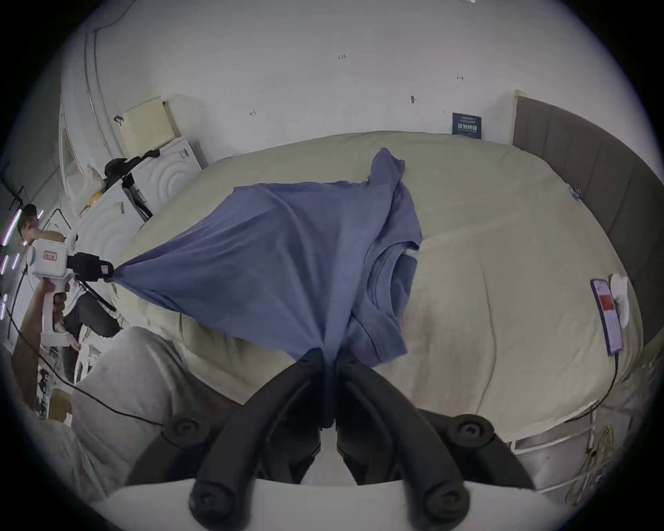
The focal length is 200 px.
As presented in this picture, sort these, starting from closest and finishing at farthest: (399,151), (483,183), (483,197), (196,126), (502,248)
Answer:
(502,248)
(483,197)
(483,183)
(399,151)
(196,126)

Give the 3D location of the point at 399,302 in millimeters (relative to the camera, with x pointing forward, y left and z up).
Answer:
(226, -82, -45)

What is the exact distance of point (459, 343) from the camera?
0.19 metres

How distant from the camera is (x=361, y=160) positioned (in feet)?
1.90

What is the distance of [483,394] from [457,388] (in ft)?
0.12

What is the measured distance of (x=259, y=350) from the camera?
24.6 centimetres

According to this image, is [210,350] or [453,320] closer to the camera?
[453,320]

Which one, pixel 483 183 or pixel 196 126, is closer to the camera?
pixel 483 183

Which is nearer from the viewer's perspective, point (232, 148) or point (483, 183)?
point (483, 183)

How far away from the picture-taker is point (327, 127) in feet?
3.18

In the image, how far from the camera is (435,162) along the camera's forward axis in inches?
19.22

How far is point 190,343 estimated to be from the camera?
269mm

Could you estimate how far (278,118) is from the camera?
97.9cm

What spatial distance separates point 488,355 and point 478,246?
181mm

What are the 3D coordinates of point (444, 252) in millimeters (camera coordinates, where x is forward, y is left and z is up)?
(277, -177, 21)

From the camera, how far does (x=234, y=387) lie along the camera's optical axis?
0.22 metres

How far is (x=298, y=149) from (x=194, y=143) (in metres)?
1.18

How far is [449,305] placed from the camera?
22.3cm

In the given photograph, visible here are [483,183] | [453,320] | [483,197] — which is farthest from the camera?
[483,183]

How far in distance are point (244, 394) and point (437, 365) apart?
0.25 m

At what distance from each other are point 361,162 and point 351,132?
0.60 metres

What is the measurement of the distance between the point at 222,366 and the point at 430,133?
115.9 centimetres

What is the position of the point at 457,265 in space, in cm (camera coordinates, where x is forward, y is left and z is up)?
(25.7, -18.8, 0.1)
